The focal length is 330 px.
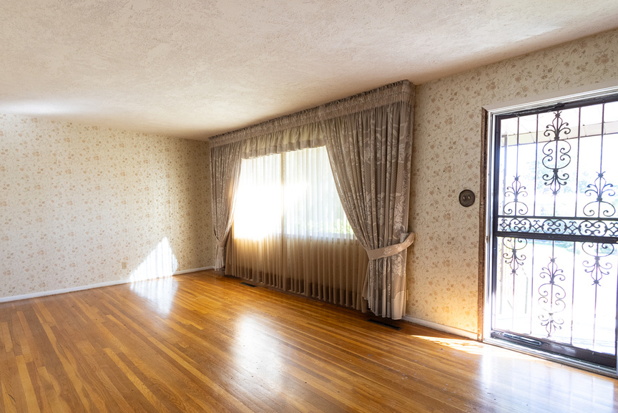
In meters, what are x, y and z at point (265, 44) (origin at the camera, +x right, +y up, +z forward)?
(-0.36, 1.29, 2.65)

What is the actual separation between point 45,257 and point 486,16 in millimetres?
6164

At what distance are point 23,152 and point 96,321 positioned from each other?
2.87 meters

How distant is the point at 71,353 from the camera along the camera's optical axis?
289 cm

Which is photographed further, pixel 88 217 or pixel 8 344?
pixel 88 217

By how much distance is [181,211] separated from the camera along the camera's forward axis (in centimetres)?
641

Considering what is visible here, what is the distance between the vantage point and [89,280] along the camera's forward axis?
5.24 m

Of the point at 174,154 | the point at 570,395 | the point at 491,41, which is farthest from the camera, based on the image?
the point at 174,154

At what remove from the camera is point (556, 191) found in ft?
9.56

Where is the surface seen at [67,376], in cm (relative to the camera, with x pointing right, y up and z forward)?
(-192, -135, 250)

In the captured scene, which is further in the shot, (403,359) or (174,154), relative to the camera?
(174,154)

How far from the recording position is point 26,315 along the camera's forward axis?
3.97 metres

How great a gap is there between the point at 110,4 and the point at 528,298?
4091 millimetres

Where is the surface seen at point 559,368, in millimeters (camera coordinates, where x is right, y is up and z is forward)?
(2029, -1313, 2649)

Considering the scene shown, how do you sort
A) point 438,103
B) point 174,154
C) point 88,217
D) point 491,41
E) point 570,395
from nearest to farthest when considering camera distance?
point 570,395, point 491,41, point 438,103, point 88,217, point 174,154

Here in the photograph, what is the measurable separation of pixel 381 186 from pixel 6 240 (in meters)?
5.24

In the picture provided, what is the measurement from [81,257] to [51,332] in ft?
6.70

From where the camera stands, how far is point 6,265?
4.53 m

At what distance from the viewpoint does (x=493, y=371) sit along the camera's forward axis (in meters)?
2.61

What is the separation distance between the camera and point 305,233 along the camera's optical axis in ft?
15.5

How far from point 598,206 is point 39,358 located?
4.94 meters

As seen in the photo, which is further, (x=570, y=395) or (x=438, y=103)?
(x=438, y=103)

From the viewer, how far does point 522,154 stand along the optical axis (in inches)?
122
